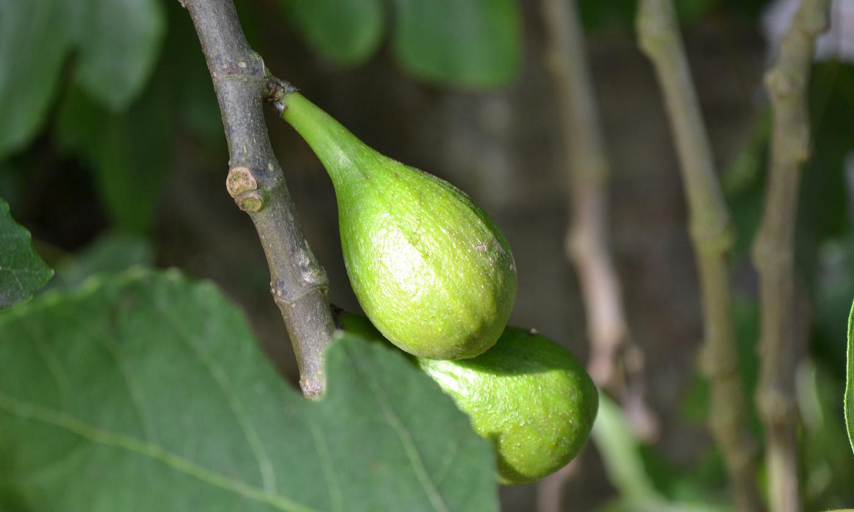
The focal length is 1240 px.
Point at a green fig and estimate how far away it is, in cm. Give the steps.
Position in the image: (412, 245)
Edges: (292, 92), (489, 345)
Size in pixels = √((489 - 292)² + (345 - 92)²) = 321 px
Actual size ≈ 6.7 cm
Distance from the camera = focal length × actual size / size in pixels = 1240 × 6.7 / 321 = 25.9 cm
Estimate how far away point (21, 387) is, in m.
0.204
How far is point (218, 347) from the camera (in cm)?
21.9
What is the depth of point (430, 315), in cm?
25.5
